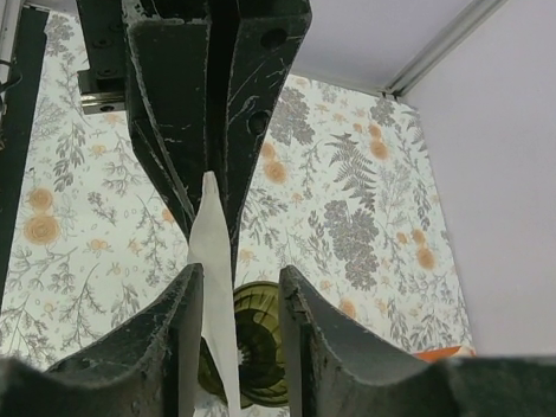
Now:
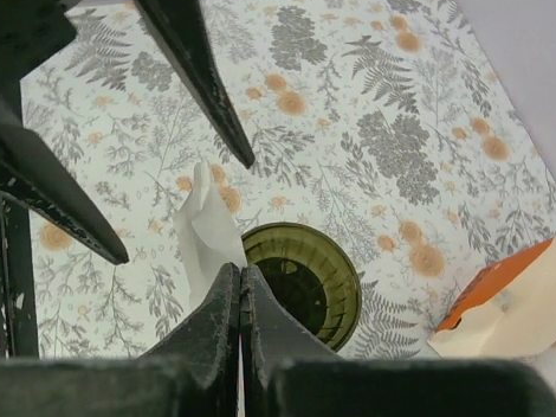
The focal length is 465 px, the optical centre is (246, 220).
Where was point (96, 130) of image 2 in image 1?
[101, 143]
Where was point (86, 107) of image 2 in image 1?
[97, 119]
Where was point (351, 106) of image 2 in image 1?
[323, 189]
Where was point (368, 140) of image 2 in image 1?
[330, 223]
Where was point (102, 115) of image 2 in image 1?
[109, 131]
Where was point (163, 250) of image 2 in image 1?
[137, 271]
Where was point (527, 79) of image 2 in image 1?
[461, 210]
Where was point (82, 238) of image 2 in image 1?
moved
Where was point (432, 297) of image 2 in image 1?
hidden
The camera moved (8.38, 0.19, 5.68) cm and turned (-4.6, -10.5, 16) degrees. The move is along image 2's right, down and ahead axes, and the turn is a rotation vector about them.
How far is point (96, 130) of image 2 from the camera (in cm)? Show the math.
Same point in image 1: (101, 143)
Lens distortion: small
With the camera's turn undone = (101, 143) rotated by (4.6, 10.5, -16) degrees = (168, 139)
Parallax in x = 168 - 96 = 72 px
Pixels from centre = 168 - 246 = -78 px
Depth = (focal length * move right - pixels from centre * move ahead) / parallax = (465 * 8.38 - (-78) * 5.68) / 72 = (3896.7 - (-443.04)) / 72 = 4339.74 / 72 = 60.3 cm
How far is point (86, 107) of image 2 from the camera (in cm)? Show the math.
Same point in image 1: (97, 119)
Lens distortion: small
With the camera's turn undone = (97, 119) rotated by (4.6, 10.5, -16) degrees = (158, 118)
Parallax in x = 158 - 86 = 72 px
Pixels from centre = 158 - 246 = -88 px
Depth = (focal length * move right - pixels from centre * move ahead) / parallax = (465 * 8.38 - (-88) * 5.68) / 72 = (3896.7 - (-499.84)) / 72 = 4396.54 / 72 = 61.1 cm
